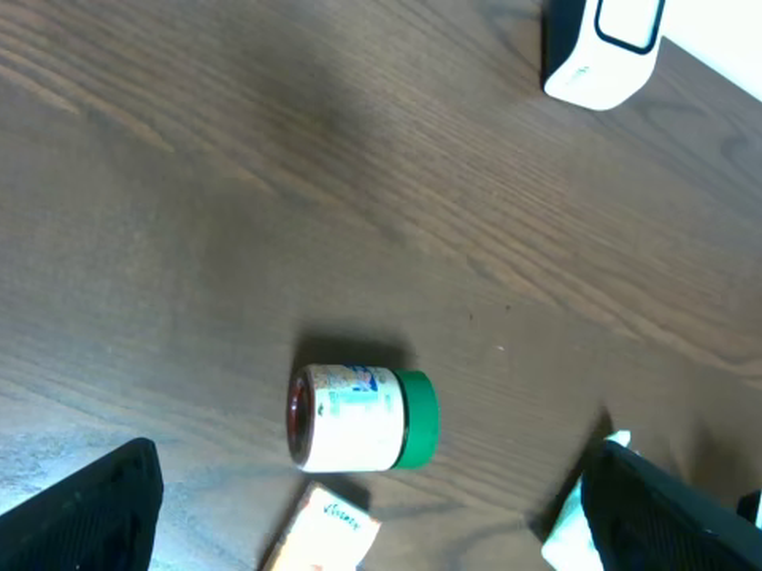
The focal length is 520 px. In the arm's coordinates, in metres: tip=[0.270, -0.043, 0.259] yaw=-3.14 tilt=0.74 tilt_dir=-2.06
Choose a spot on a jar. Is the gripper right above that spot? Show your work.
Jar: at (362, 410)
Going straight down, the gripper lands at: (206, 403)
Offset right in the picture ≈ 0.083 m
Offset up in the picture ≈ -0.001 m
Picture right, in the arm's axes = (cos(yaw), sin(yaw)) = (cos(-3.14), sin(-3.14)) = (-1.000, -0.002)
Picture up, in the arm's axes = (-sin(yaw), cos(yaw)) = (0.002, -1.000)
Move = offset right * picture right + offset up * picture up = 0.083 * (-1.000, -0.002) + (-0.001) * (0.002, -1.000) = (-0.083, 0.001) m
Target = tip + move = (0.270, -0.043) + (-0.083, 0.001) = (0.187, -0.042) m
Distance to move = sqrt((-0.083)^2 + 0.001^2) = 0.083 m
Lined up (within 0.02 m)? 0.083 >= 0.02, so no
